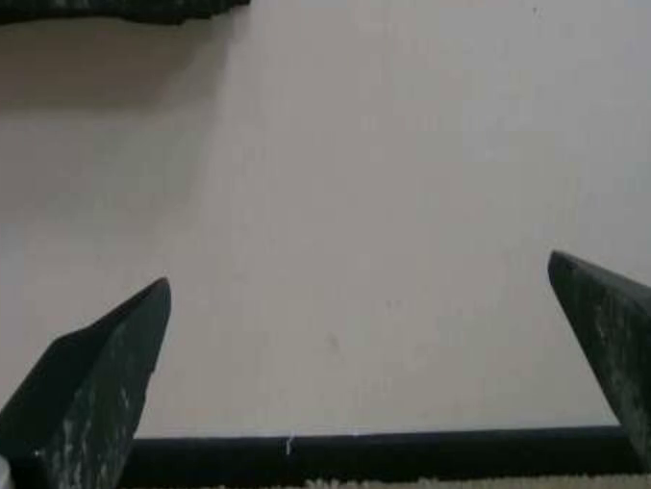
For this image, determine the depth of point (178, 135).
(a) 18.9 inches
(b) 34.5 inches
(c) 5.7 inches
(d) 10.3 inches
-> a
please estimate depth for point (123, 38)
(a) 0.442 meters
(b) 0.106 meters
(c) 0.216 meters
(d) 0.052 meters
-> a
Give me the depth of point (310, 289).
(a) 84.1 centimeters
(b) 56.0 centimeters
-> b
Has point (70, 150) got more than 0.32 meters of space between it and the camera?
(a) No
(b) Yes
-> b
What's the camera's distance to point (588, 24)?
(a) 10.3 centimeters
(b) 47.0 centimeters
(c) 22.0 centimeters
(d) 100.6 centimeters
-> b
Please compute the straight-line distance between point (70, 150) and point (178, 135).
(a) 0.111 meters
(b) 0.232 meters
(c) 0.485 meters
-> a
